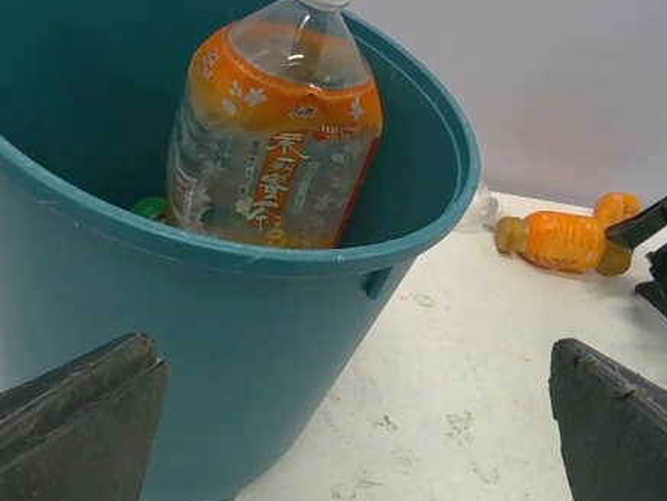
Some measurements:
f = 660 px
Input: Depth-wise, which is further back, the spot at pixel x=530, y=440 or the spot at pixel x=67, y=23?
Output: spot at pixel x=530, y=440
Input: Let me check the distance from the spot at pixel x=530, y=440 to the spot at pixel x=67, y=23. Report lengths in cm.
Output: 47.4
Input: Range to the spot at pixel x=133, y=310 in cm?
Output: 26.1
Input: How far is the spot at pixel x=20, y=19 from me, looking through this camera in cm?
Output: 33.3
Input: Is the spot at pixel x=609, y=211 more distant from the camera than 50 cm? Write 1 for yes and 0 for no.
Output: 1
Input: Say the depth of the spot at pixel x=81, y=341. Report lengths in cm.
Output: 28.6
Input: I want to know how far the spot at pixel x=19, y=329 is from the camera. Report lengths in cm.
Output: 30.6
